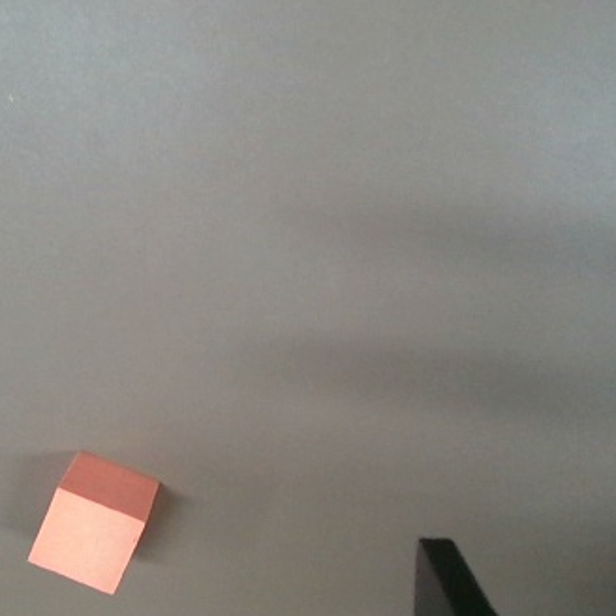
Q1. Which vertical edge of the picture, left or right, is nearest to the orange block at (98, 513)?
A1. left

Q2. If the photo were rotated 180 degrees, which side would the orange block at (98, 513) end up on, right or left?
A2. right

